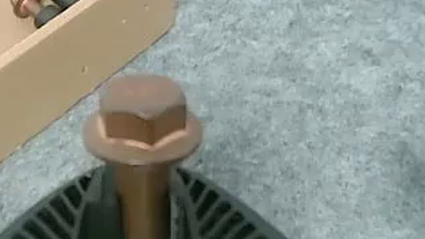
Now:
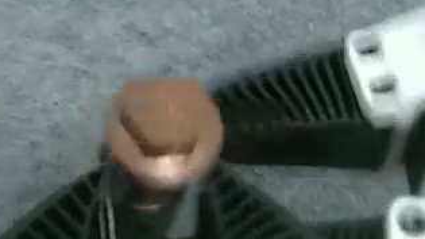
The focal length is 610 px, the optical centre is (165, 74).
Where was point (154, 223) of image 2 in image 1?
moved
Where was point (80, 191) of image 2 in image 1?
on the gripper
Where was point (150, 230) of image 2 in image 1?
moved
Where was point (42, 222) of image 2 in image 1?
on the gripper
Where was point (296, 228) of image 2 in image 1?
on the gripper
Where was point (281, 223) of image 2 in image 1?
on the gripper
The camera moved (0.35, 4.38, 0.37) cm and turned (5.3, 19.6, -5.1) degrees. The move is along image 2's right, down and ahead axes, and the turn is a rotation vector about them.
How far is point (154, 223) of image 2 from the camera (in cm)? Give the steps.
Match in image 1: it moved, so can't triangulate
Depth by eye ≈ 11.5 cm
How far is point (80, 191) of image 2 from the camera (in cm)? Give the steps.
Match in image 1: it moves with the camera, so can't triangulate
Depth by eye ≈ 11.8 cm
